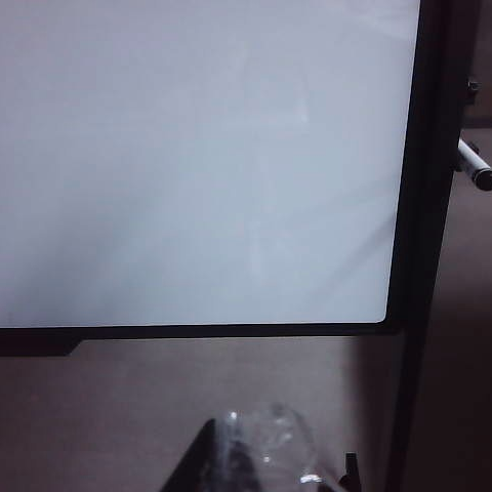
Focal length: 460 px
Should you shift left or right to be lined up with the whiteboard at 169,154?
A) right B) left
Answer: B)
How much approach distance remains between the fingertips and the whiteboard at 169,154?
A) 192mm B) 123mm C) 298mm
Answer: C)
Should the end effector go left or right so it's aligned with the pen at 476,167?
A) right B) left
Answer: A)
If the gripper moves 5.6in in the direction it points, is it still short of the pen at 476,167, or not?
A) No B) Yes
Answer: B)
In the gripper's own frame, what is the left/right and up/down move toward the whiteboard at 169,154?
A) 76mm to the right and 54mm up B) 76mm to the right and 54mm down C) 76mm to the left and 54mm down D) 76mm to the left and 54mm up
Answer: C)
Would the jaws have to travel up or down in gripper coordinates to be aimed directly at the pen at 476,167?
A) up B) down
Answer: B)
